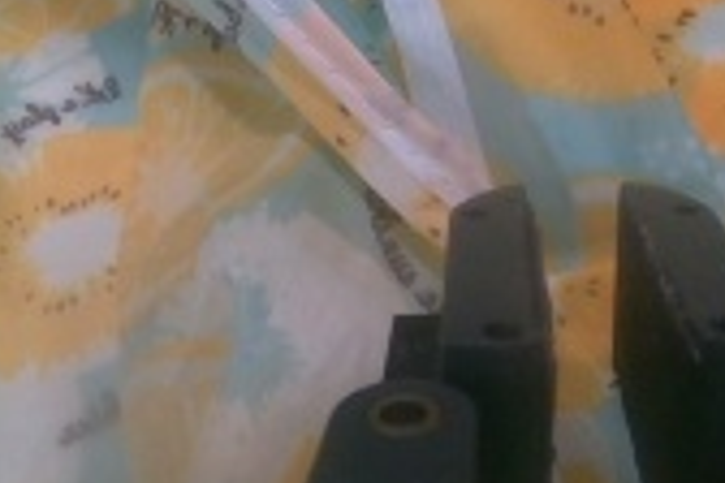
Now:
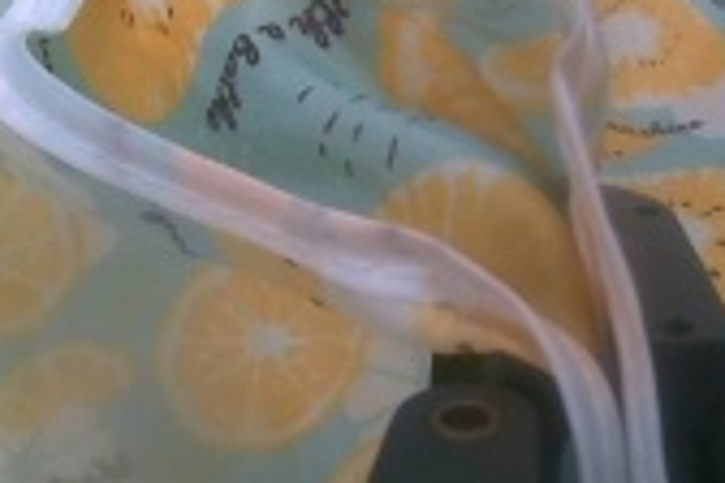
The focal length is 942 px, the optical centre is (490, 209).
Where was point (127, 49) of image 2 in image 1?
out of view
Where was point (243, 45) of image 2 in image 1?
out of view
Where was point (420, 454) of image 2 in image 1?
on the gripper
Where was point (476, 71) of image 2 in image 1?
out of view
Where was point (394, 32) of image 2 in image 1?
out of view
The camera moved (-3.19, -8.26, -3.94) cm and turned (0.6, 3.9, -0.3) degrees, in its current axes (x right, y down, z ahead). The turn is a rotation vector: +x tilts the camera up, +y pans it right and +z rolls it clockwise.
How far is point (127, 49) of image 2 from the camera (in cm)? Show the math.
Same point in image 1: out of view, so can't triangulate
Depth by eye ≈ 15.7 cm
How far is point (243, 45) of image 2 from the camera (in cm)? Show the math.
Same point in image 1: out of view, so can't triangulate
Depth by eye ≈ 15.6 cm
